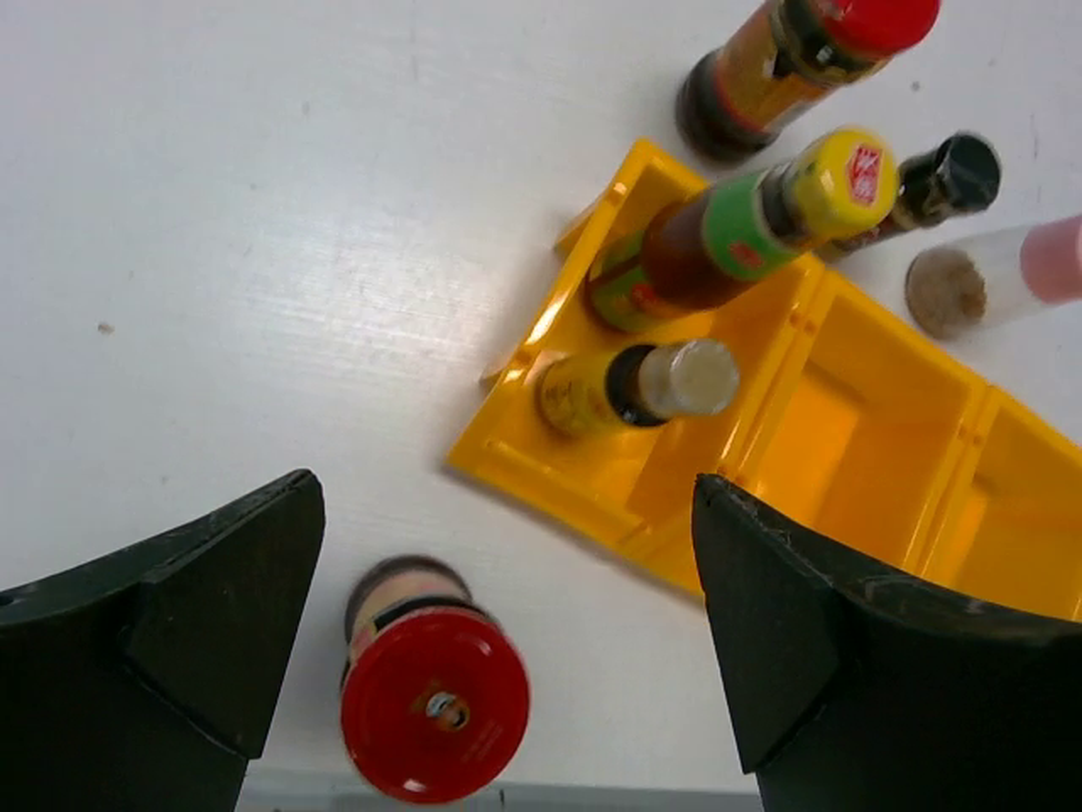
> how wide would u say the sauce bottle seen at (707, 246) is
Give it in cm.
~4 centimetres
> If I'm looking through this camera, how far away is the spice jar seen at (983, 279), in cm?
~40 centimetres
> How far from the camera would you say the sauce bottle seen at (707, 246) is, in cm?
~26 centimetres
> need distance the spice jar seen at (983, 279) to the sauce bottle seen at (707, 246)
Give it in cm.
~24 centimetres
